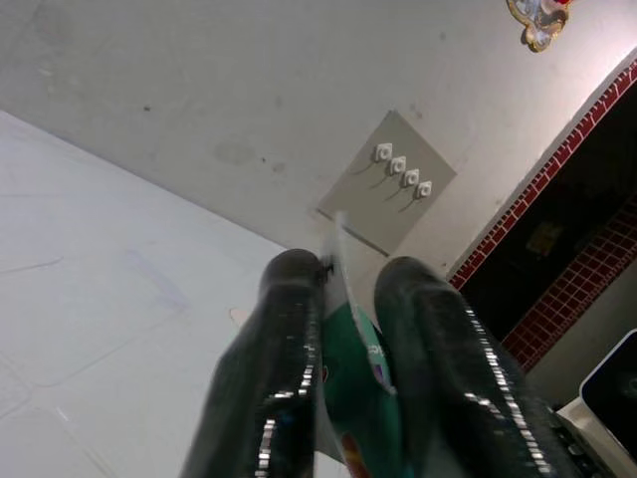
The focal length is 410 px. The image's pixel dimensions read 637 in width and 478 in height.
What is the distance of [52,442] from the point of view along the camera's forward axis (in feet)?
0.73

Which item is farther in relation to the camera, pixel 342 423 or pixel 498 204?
pixel 498 204

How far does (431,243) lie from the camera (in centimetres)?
118.5

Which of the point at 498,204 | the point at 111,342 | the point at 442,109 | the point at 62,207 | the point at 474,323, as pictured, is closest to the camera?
the point at 474,323

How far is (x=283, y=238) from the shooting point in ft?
3.13

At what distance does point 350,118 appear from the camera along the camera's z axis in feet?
2.95

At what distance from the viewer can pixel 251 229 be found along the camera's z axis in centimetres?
91.5

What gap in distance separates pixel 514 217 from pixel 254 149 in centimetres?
82.5

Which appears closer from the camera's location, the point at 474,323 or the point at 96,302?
the point at 474,323

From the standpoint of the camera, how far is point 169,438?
27.3 cm

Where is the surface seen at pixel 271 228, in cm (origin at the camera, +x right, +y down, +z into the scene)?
(-12.2, -1.8, 93.4)

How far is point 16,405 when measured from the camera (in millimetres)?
226

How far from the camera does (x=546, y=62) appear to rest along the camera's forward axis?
1.06 meters

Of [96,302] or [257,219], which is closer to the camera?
[96,302]

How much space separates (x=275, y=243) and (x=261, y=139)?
0.784ft

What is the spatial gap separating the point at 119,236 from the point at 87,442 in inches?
11.99

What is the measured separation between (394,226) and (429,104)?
0.32m

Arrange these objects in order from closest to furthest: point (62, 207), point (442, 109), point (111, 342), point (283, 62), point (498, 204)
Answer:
point (111, 342)
point (62, 207)
point (283, 62)
point (442, 109)
point (498, 204)

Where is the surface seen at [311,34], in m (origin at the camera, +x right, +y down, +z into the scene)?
(-0.027, -0.417, 0.828)

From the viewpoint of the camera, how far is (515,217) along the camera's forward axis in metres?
1.23

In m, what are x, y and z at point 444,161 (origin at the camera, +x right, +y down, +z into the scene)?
(0.317, -0.196, 1.059)

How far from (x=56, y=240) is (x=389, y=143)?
74.0cm

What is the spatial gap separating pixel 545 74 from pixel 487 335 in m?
1.25
